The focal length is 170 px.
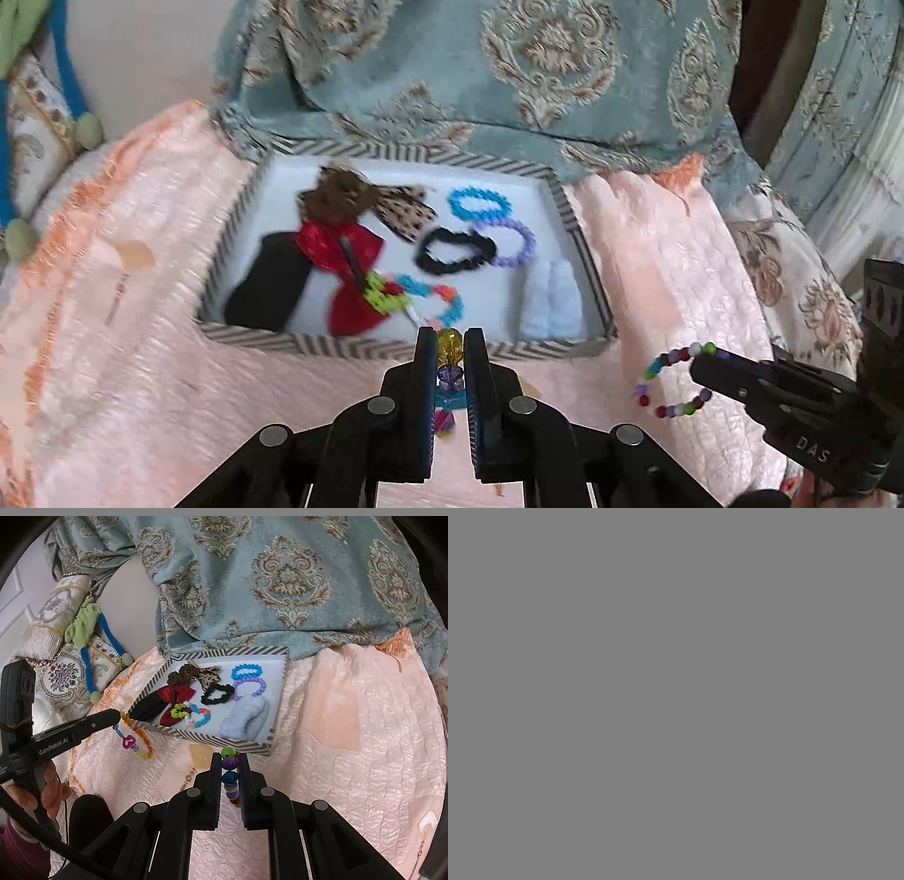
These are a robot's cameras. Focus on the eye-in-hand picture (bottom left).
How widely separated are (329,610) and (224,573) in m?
0.284

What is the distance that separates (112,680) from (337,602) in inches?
37.65

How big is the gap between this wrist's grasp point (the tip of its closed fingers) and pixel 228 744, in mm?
110

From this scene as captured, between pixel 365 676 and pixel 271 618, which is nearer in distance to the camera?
pixel 365 676

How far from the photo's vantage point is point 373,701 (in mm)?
209

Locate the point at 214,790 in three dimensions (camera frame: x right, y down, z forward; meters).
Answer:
(-0.005, 0.038, 0.080)

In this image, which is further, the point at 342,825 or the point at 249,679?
the point at 249,679

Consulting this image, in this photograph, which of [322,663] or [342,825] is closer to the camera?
[342,825]

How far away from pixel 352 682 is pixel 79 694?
0.961 meters

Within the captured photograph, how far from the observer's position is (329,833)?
4.5 cm

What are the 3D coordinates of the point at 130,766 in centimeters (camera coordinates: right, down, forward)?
(-19.1, 10.3, 29.7)

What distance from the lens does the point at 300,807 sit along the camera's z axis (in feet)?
0.222

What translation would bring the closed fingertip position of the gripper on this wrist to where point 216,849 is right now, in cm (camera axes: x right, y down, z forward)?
(-1.2, 12.4, 3.1)

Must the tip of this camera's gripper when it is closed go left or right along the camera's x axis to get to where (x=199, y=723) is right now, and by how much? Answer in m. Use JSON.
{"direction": "left", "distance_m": 0.048}

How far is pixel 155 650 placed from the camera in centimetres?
64.2

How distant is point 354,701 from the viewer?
0.226m

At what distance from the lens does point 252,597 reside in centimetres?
36.3

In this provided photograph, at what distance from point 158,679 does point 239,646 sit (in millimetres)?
234

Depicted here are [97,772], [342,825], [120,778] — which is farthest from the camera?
[97,772]

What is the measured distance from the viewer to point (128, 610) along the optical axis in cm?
58.1

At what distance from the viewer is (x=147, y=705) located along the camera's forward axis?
0.343m

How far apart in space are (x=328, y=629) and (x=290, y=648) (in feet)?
0.371

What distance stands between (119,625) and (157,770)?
78.5 cm

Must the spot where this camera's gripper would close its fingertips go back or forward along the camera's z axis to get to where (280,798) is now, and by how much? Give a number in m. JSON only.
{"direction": "back", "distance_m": 0.059}

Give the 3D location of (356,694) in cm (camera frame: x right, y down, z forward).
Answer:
(22.4, -3.4, 23.2)

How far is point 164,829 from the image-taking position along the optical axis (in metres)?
0.051

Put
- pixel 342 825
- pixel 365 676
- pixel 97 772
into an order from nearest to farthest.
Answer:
pixel 342 825 → pixel 365 676 → pixel 97 772
